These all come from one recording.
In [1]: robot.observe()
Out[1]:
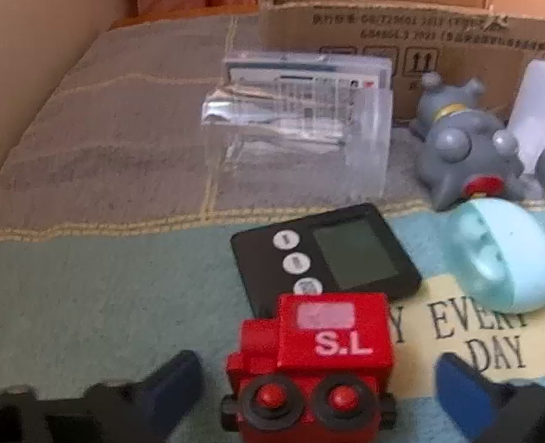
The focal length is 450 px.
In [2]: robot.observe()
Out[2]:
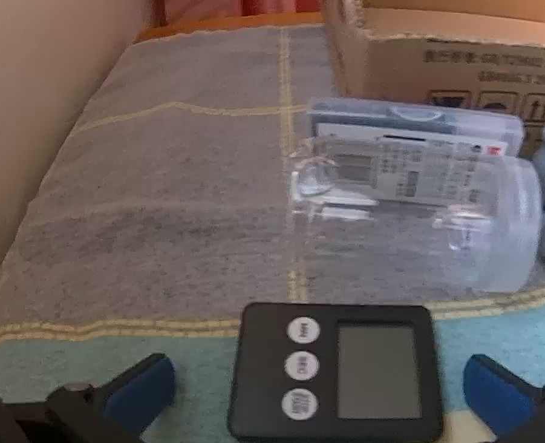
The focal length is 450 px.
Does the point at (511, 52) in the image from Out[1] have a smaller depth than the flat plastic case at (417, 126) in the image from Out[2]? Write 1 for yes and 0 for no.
0
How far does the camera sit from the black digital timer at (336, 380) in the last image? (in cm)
Approximately 13.8 cm
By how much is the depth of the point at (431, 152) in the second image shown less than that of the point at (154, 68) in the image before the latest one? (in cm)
16.7 cm
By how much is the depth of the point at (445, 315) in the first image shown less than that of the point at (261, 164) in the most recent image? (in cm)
6.4 cm
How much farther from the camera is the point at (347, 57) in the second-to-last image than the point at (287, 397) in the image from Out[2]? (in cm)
8.3 cm
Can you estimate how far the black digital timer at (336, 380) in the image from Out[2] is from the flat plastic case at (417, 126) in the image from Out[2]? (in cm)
Approximately 9.8 cm
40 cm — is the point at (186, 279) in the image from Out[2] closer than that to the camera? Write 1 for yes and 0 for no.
1
